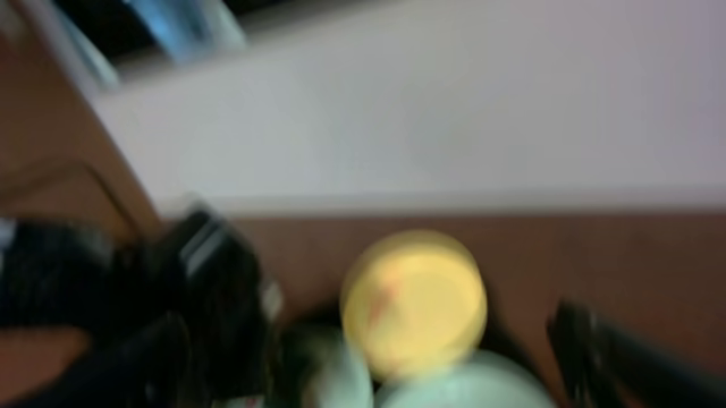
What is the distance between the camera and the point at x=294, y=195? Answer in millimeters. About 820 mm
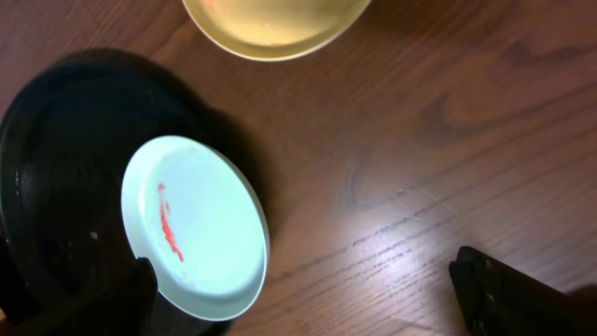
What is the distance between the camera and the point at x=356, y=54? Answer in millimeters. About 246 mm
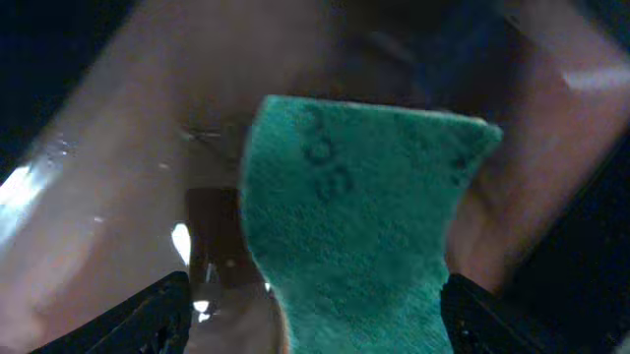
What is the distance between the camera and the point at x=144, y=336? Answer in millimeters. About 72 mm
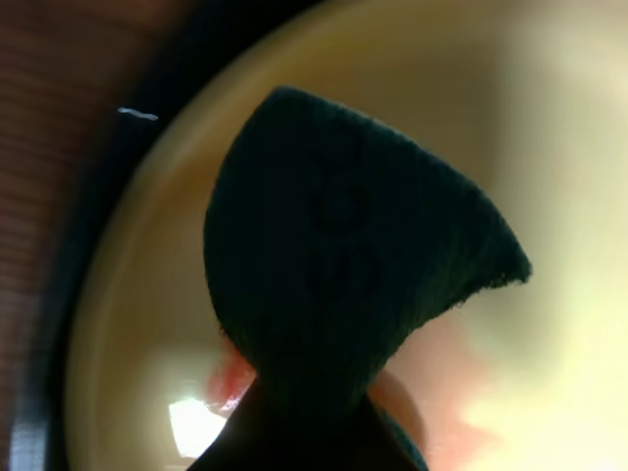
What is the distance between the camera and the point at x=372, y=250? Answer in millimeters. About 68 mm
